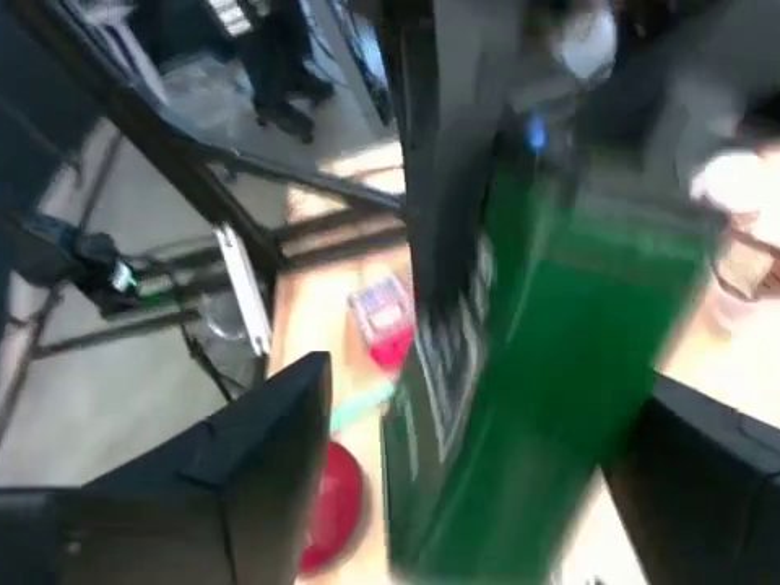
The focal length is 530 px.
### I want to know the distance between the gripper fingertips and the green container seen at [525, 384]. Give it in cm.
3.0 cm

